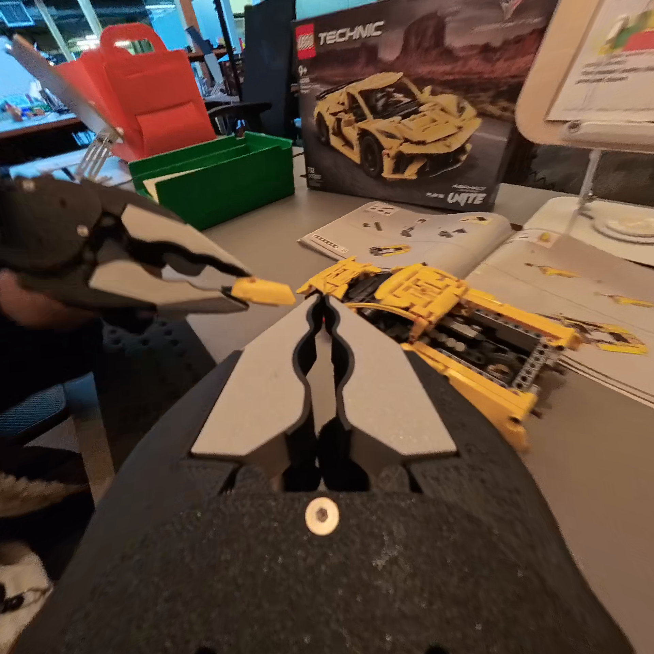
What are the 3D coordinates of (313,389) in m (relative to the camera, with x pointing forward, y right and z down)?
(0.260, -0.013, 0.059)

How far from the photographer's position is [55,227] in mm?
176

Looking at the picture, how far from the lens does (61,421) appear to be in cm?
31.1

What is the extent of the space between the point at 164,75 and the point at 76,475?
106.1 centimetres

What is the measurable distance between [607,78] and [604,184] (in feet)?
8.248

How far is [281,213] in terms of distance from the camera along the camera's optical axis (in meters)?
0.557

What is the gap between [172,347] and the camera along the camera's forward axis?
0.949 feet

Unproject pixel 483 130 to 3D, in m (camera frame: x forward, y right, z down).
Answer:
(0.395, 0.225, -0.283)

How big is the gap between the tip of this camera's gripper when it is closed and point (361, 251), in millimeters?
287

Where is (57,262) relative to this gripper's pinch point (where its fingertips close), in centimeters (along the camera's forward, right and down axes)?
(1.8, -16.7, -2.5)

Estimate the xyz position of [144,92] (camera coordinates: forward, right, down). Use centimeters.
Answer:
(78.9, -52.4, -67.3)

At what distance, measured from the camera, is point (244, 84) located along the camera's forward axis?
1.316m

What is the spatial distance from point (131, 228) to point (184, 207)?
0.346 metres

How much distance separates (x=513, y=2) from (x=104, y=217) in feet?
1.611

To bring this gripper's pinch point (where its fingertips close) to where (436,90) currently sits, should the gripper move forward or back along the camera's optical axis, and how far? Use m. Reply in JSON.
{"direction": "forward", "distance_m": 0.247}

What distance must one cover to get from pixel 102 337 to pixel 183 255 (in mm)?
165

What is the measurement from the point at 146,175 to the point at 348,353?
0.721m

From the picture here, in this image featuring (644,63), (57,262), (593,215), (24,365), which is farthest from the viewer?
(593,215)

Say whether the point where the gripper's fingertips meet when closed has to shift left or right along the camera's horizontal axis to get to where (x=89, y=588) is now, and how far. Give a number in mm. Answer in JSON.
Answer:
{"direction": "left", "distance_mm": 38}

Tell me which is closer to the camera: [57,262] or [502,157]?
[57,262]

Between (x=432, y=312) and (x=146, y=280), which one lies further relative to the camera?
(x=432, y=312)

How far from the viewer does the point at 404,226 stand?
1.499 ft

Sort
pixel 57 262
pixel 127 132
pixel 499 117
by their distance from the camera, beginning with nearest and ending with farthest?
pixel 57 262
pixel 499 117
pixel 127 132

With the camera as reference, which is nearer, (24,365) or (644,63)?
(24,365)

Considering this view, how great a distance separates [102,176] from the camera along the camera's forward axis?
2.906 feet

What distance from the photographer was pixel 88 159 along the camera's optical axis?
860 millimetres

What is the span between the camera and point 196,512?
0.165 feet
